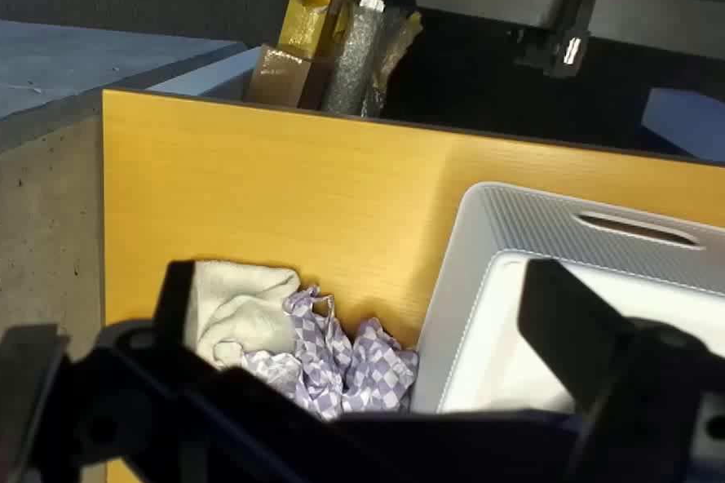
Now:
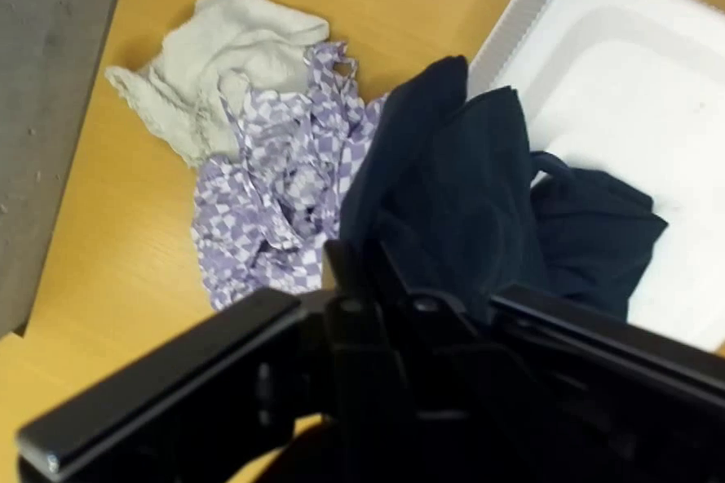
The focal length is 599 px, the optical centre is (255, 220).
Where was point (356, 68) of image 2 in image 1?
[333, 306]
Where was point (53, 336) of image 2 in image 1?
out of view
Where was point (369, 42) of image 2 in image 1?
[338, 279]
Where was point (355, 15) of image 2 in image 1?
[318, 261]
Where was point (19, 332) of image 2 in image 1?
out of view
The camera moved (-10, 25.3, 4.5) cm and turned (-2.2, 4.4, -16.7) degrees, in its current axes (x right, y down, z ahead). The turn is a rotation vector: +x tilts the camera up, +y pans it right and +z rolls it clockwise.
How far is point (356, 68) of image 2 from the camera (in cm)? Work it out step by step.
Match in image 1: (333, 306)
Lens distortion: small
Without the rotation = (333, 306) rotated by (2.2, -4.4, 16.7) degrees = (263, 294)
Parallax in y = 294 - 68 = 226 px
Pixels from centre = 294 - 220 = 74 px
Depth = (focal length * move down - pixels from centre * move ahead) / parallax = (599 * 25.3 - 74 * 4.5) / 226 = (15154.7 - 333) / 226 = 14821.7 / 226 = 65.6 cm
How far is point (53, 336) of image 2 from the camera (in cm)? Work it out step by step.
Match in image 1: out of view, so can't triangulate
Depth by eye ~ 90.4 cm
